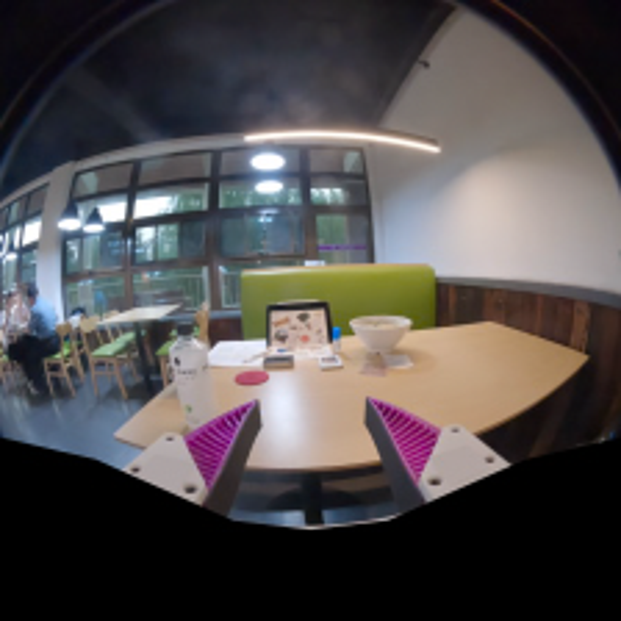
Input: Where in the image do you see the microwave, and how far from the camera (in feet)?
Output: I can't tell, because I don't see any microwave.
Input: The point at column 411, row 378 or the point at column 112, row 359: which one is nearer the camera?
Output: The point at column 411, row 378 is closer.
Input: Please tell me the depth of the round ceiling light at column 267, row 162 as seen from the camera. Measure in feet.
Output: It's 6.6 feet away.
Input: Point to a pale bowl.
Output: column 381, row 336
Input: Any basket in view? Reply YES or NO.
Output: NO.
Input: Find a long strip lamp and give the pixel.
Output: column 339, row 134
